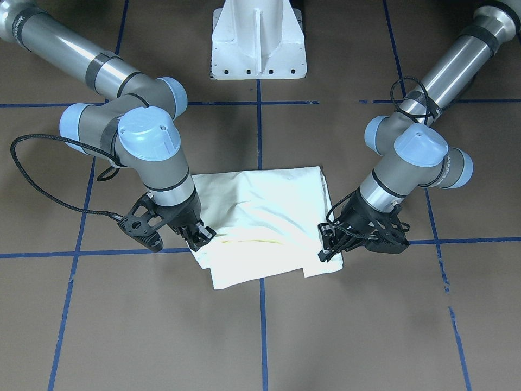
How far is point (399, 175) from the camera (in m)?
0.616
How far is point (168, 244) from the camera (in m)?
0.827
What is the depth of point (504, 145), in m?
0.972
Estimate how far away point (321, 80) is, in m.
1.039
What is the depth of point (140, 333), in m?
0.751
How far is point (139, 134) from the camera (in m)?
0.502
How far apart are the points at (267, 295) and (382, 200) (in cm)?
32.2
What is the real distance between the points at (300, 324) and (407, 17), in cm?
97.2
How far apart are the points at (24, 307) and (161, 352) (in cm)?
29.8
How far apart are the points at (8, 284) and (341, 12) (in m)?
1.121
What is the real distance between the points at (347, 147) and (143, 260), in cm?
55.3
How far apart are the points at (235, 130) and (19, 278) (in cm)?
57.3
